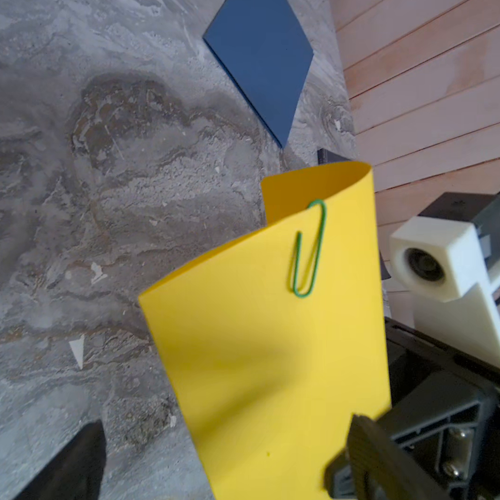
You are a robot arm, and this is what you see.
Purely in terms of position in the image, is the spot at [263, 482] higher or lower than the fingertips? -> Lower.
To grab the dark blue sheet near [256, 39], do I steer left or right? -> Right.
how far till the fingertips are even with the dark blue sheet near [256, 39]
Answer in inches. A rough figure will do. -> 15 in.
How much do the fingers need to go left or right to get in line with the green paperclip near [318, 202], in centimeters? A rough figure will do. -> Right: 3 cm.
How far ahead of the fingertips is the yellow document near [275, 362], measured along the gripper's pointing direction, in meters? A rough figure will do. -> 0.02 m.
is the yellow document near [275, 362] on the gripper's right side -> Yep.
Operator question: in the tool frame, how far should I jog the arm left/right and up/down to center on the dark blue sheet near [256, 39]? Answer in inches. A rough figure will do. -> Right: 1 in, then up: 5 in.
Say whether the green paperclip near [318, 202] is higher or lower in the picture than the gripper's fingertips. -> Higher.
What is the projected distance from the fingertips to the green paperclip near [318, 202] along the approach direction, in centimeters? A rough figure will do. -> 3 cm.
